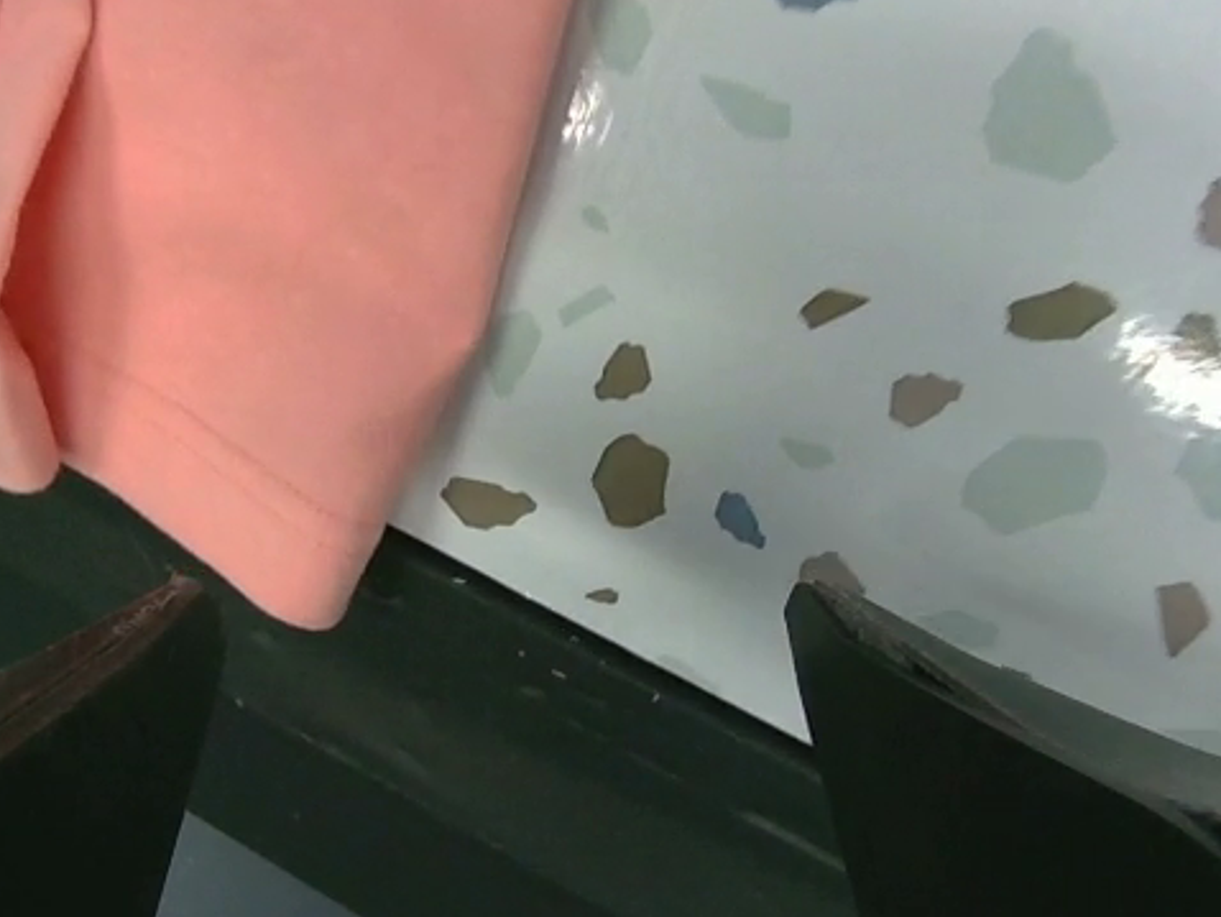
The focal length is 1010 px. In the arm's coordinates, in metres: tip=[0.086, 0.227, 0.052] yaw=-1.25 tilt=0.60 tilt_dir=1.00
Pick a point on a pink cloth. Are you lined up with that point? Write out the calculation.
Pink cloth: pixel (118, 162)
Where the gripper would land if lowered vertically: (600, 486)
Error right in the picture ≈ -0.097 m
Error up in the picture ≈ 0.054 m
Picture right, in the arm's axes = (cos(yaw), sin(yaw)) = (cos(-1.25), sin(-1.25)) = (0.315, -0.949)
Picture up, in the arm's axes = (-sin(yaw), cos(yaw)) = (0.949, 0.315)
Move = error right * picture right + error up * picture up = -0.097 * (0.315, -0.949) + 0.054 * (0.949, 0.315) = (0.021, 0.109) m
Target = tip + move = (0.086, 0.227) + (0.021, 0.109) = (0.107, 0.336) m
Length of the move = sqrt(0.021^2 + 0.109^2) = 0.111 m
Lined up (within 0.02 m)? 0.111 >= 0.02, so no
